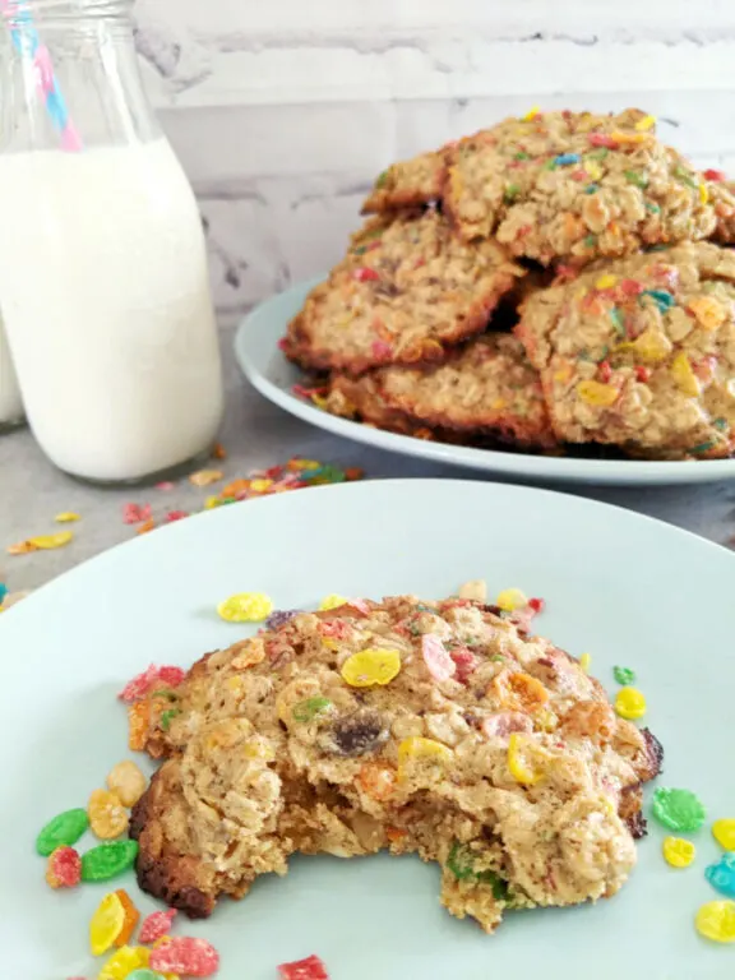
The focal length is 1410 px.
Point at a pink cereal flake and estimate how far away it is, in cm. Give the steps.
Pixel: (185, 957)
Edges: (151, 956), (218, 957)
Size in pixels = √((218 - 151)² + (957 - 956)²) = 67 px
Real size ≈ 1.0 cm
Depth = focal length × real size / size in pixels = 1410 × 1.0 / 67 = 21.0 cm
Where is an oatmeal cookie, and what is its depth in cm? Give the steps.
Pixel: (396, 761)
Edges: (151, 749), (656, 764)
Size in pixels = √((656 - 151)² + (764 - 749)²) = 505 px
Real size ≈ 8.3 cm
Depth = focal length × real size / size in pixels = 1410 × 8.3 / 505 = 23.2 cm
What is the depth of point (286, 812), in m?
0.233
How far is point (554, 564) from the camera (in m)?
0.291
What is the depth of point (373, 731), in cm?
23.2
